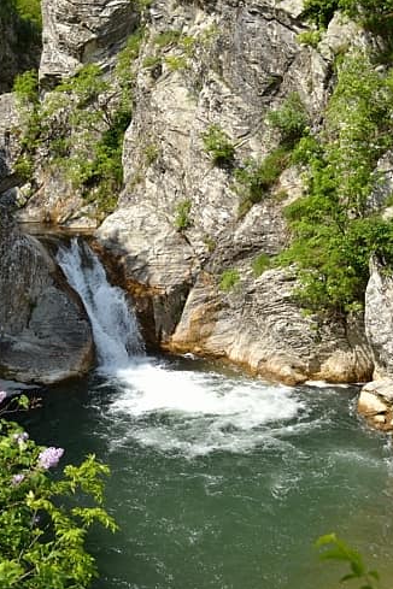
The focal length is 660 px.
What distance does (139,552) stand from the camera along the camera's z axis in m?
10.7

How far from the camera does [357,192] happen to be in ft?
57.1

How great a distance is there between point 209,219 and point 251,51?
5889 millimetres

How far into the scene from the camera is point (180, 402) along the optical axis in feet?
56.5

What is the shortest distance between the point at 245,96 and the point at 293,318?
8134mm

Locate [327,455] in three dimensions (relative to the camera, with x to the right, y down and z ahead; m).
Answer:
(2.78, 3.44, 14.17)

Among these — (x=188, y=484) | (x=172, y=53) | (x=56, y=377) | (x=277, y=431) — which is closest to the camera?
(x=188, y=484)

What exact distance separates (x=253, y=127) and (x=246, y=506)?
13755 mm

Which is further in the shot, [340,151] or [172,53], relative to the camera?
[172,53]

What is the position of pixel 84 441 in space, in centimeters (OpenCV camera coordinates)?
(-253, 333, 1481)

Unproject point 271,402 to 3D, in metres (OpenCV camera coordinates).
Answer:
(1.95, 2.81, 17.16)

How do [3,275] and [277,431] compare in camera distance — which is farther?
[3,275]

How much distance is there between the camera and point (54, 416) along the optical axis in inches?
640

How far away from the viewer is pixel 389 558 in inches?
412

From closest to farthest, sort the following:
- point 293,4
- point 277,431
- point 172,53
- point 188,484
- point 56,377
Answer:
point 188,484 → point 277,431 → point 56,377 → point 293,4 → point 172,53

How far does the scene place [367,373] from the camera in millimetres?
18373

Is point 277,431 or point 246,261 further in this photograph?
point 246,261

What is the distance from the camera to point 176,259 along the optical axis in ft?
73.3

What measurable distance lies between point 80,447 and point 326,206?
376 inches

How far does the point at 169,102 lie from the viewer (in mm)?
25284

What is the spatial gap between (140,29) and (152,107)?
8478 millimetres

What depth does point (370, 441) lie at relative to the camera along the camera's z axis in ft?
48.7

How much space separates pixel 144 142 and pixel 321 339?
12367 millimetres
